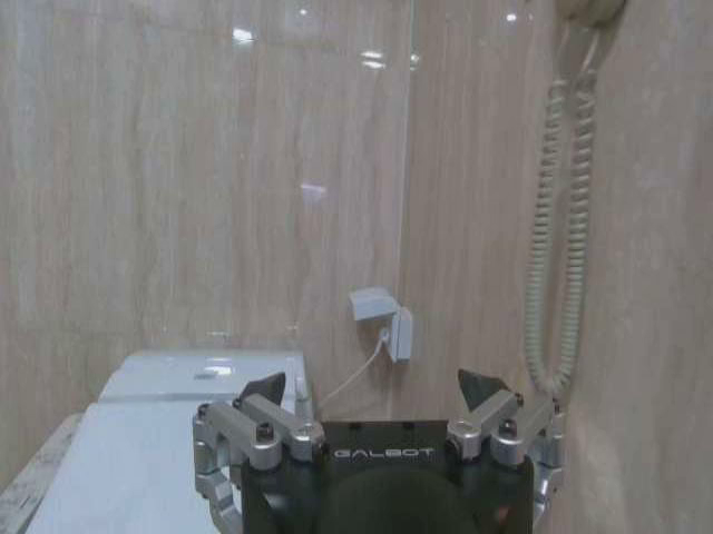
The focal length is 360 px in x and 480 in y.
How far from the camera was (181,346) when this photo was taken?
0.969 meters

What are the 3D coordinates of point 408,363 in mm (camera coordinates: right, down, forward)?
(130, 185, 969)

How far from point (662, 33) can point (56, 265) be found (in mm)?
1230

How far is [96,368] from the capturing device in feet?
3.062

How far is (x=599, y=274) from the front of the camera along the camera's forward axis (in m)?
0.399

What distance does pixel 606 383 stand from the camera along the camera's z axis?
1.256ft

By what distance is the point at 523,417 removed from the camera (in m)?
0.182

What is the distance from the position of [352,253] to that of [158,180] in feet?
1.748

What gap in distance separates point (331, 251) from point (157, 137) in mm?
502

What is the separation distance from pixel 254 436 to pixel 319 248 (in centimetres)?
87.2

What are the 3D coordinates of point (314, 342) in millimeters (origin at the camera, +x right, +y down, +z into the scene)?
(-131, 151, 1035)

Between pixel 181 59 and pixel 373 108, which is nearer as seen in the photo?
pixel 181 59

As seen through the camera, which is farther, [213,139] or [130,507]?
[213,139]

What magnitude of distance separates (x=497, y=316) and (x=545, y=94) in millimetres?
262

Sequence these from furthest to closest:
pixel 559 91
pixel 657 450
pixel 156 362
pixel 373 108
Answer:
pixel 373 108 → pixel 156 362 → pixel 559 91 → pixel 657 450

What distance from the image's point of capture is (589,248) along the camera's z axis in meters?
0.415

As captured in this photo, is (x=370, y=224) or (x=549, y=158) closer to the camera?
(x=549, y=158)

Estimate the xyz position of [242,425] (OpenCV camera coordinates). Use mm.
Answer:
(-54, 53, 164)

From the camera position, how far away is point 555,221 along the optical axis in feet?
1.445

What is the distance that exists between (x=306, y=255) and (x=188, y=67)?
1.550 ft

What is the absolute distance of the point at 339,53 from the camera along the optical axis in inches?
39.80

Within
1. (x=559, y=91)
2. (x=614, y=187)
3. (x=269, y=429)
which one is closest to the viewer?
(x=269, y=429)

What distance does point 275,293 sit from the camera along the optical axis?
3.297 ft
